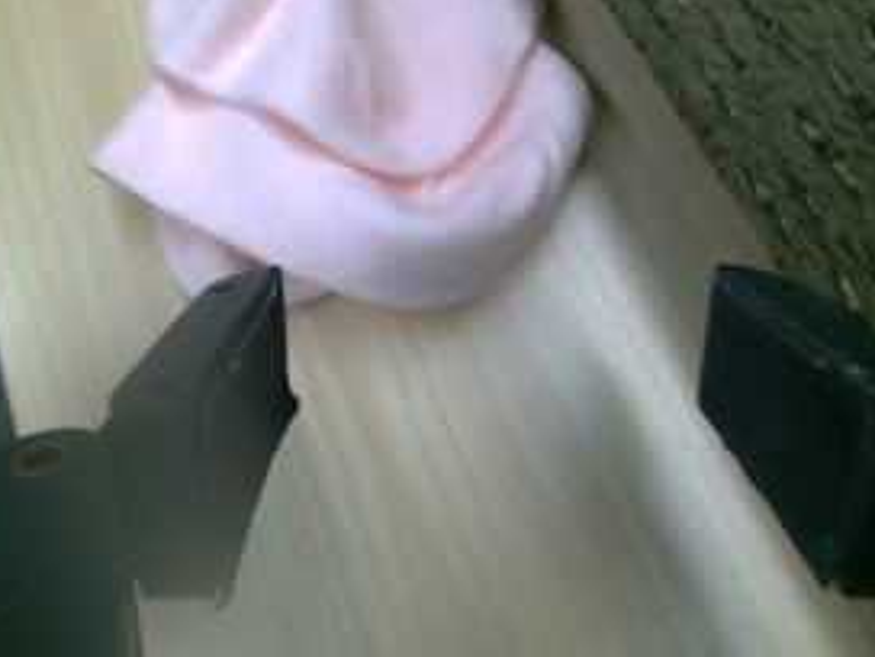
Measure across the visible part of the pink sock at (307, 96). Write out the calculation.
Physical size: about 9.9 cm
Edges: (143, 96), (587, 96)
Apparent size = 587 - 143 = 444 px
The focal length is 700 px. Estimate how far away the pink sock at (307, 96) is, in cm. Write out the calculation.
Depth = focal length * physical size / apparent size = 700 * 9.9 / 444 = 15.6 cm
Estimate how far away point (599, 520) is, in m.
0.13
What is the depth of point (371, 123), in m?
0.15
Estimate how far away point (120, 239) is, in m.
0.16
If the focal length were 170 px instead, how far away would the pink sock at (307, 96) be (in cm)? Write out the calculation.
Depth = focal length * physical size / apparent size = 170 * 9.9 / 444 = 3.8 cm
